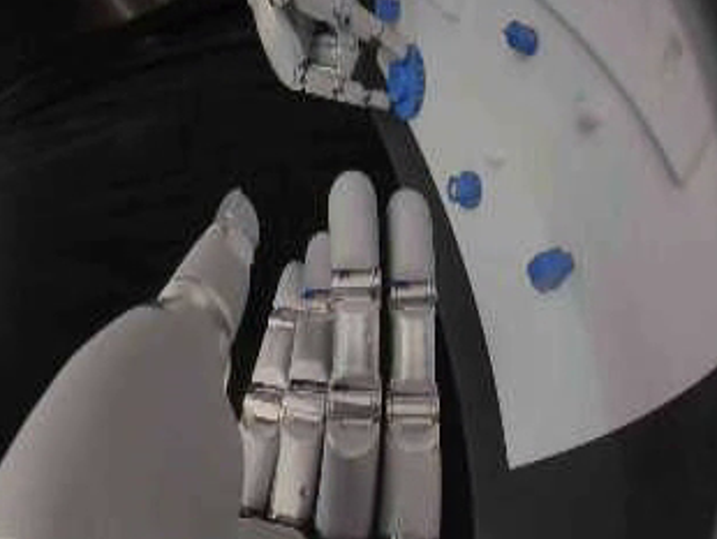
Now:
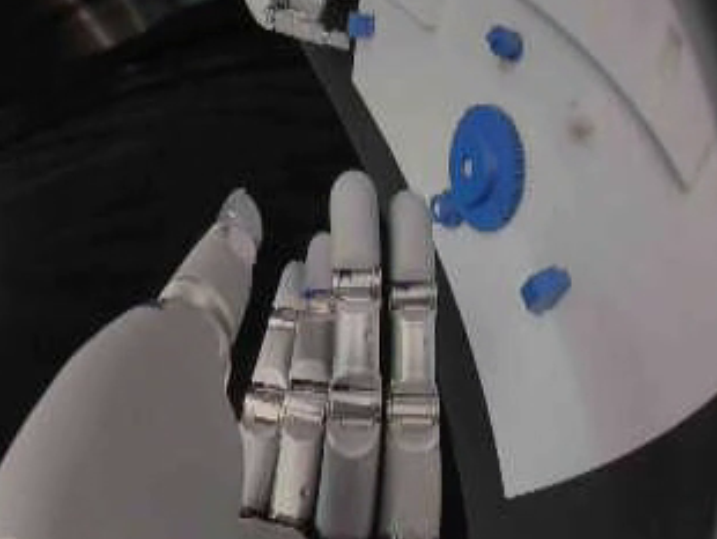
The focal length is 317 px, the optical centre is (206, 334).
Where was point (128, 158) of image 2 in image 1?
[149, 130]
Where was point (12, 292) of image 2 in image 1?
[33, 260]
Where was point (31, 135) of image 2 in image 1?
[50, 106]
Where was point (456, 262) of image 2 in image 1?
[469, 240]
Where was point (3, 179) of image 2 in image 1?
[23, 149]
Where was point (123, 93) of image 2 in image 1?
[144, 65]
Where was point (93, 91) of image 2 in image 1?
[113, 63]
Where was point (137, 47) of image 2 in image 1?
[158, 19]
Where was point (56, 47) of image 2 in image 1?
[76, 19]
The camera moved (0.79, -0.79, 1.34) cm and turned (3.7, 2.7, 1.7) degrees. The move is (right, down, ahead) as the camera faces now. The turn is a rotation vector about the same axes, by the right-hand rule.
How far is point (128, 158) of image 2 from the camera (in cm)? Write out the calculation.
In image 1: (149, 130)
Lens distortion: too large to triangulate
Depth by eye ~ 104.2 cm
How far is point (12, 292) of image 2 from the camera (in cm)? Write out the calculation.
In image 1: (33, 260)
Lens distortion: too large to triangulate
Depth by eye ~ 85.3 cm
